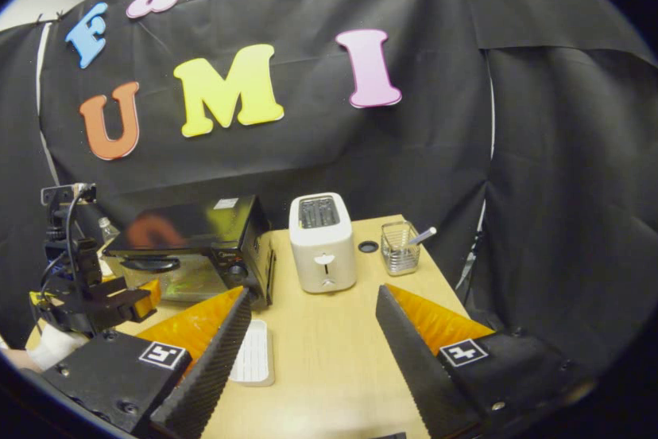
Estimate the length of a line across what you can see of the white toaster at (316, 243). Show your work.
Real size ~ 11.1 cm
Edge pixels: (293, 247), (352, 238)
Size in pixels = sqrt((352 - 293)**2 + (247 - 238)**2) = 60 px
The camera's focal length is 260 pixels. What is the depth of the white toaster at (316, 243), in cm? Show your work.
Depth = focal length * real size / size in pixels = 260 * 11.1 / 60 = 48.1 cm
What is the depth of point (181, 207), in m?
0.591
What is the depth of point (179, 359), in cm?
6.0
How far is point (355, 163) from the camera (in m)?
0.809
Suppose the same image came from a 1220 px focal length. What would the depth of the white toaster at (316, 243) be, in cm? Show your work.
Depth = focal length * real size / size in pixels = 1220 * 11.1 / 60 = 225.7 cm
